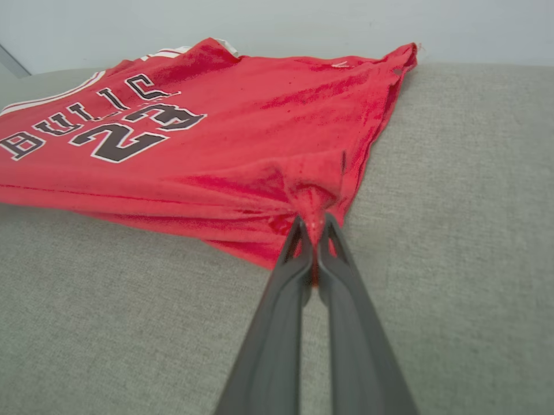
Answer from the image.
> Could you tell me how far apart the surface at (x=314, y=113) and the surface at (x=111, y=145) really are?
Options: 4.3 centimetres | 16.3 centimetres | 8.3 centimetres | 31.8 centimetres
16.3 centimetres
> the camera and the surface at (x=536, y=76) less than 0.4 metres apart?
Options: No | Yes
Yes
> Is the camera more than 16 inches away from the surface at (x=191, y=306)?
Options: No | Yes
No
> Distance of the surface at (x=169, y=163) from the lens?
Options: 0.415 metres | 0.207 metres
0.207 metres
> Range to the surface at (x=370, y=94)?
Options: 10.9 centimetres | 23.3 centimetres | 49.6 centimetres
23.3 centimetres
